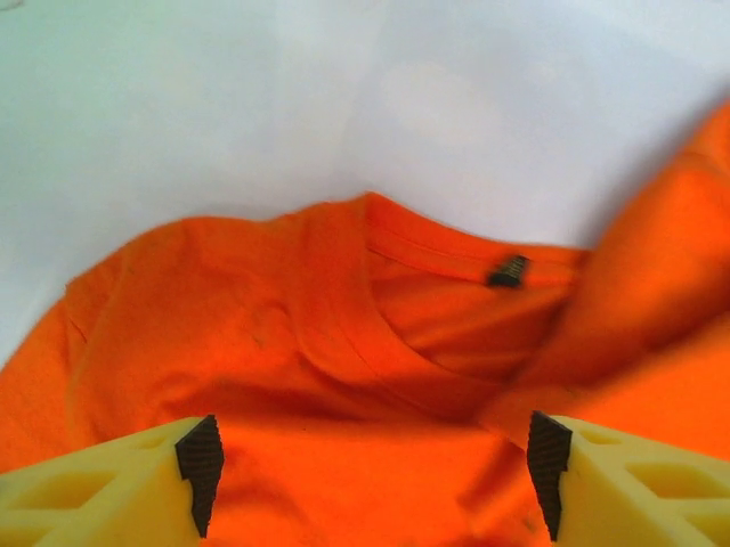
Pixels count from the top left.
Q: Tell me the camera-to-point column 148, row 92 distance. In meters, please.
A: 0.20
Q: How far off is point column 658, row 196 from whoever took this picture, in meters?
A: 0.22
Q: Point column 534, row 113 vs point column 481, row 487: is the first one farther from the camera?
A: Yes
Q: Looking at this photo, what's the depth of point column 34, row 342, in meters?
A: 0.17
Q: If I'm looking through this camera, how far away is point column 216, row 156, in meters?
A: 0.20
